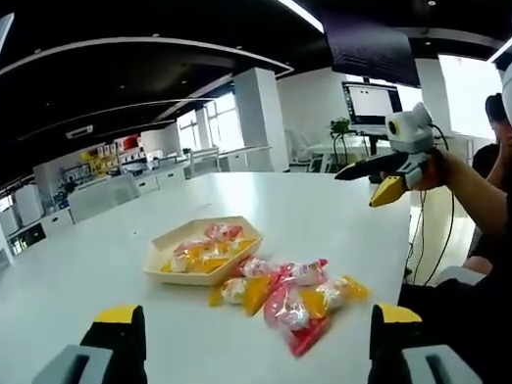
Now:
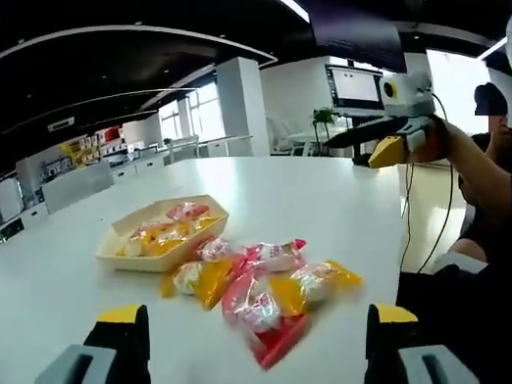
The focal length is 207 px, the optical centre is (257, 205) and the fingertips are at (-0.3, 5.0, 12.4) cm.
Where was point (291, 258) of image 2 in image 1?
[316, 274]
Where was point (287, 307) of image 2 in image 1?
[314, 312]
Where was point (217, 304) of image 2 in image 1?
[259, 310]
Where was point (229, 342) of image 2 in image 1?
[269, 339]
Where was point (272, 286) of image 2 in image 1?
[302, 297]
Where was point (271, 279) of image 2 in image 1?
[301, 291]
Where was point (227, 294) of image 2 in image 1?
[267, 303]
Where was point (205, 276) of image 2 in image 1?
[249, 289]
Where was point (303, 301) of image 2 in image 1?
[325, 307]
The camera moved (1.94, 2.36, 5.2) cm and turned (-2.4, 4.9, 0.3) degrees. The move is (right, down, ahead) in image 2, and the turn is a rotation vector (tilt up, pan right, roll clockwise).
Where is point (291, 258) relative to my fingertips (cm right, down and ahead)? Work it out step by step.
Match in image 1: (316, 274)
Lens distortion: small
Without the rotation = (316, 274) rotated by (2.4, -4.9, -0.3) degrees = (297, 263)
Shift in x = 297 - 291 = 6 px, too small to triangulate
Estimated depth ≈ 19.5 cm
Right of the camera = (x - centre x) · depth / focal length = (291 - 257) · 19.5 / 207 = 3.2 cm
Down from the camera = (y - centre y) · depth / focal length = (258 - 205) · 19.5 / 207 = 5.0 cm
Offset = (right, down, depth) - fingertips = (3.2, 5.0, 19.5) - (-0.3, 5.0, 12.4) = (3.5, 0.0, 7.1) cm
Is that point where the fingertips would close? no
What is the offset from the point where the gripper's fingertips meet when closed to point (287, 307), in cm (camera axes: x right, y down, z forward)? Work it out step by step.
Match in image 1: (314, 312)
Lens distortion: too large to triangulate
Estimated depth ≈ 13.9 cm
Right of the camera ≈ 2.3 cm
Down from the camera ≈ 7.5 cm
Offset = (right, down, depth) - fingertips = (2.3, 7.5, 13.9) - (-0.3, 5.0, 12.4) = (2.6, 2.5, 1.5) cm
Is that point where the fingertips would close? no
